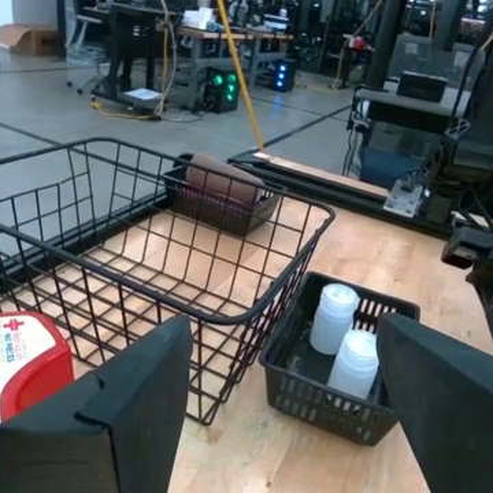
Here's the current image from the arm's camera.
Q1. Which way and how far, horizontally and vertically, to line the fingers up with the basket at pixel (355, 418)? Roughly is fine.
A1. 7 cm right; 17 cm down

Q2. How much distance separates the camera from the basket at pixel (355, 418)? Roughly is fine.
A2. 32 cm

